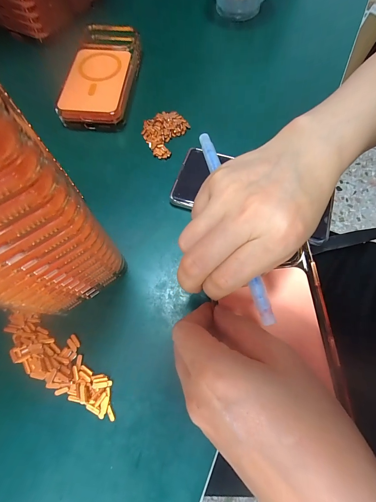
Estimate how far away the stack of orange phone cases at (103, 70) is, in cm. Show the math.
Edge pixels: (114, 25), (86, 129)
Actual size ≈ 14.0 cm
Apparent size = √((114 − 86)² + (129 − 25)²) = 108 px
Focal length ≈ 240 px
Depth = focal length × actual size ÷ apparent size = 240 × 14.0 ÷ 108 = 31.1 cm
